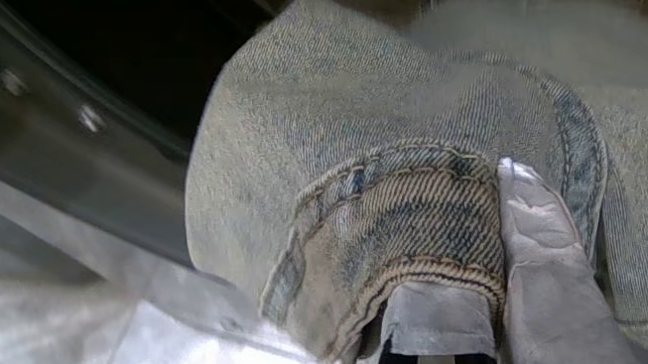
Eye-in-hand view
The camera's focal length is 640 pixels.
<question>Give me the depth of the spot at (177, 318). (in millimeters) No need to be exact. Number only.</question>
<answer>739</answer>
<question>Say which is nearer to the lens: the spot at (21, 273) or the spot at (39, 152).</question>
<answer>spot at (39, 152)</answer>
<question>Taking depth into account, what's the distance between the spot at (39, 152) and the spot at (148, 317) in millimeters? No need to be exact. Number only.</question>
<answer>428</answer>
<question>Give me the direct distance from the spot at (130, 34) to the spot at (183, 325). (in millimeters) No need to be exact. Number only.</question>
<answer>481</answer>
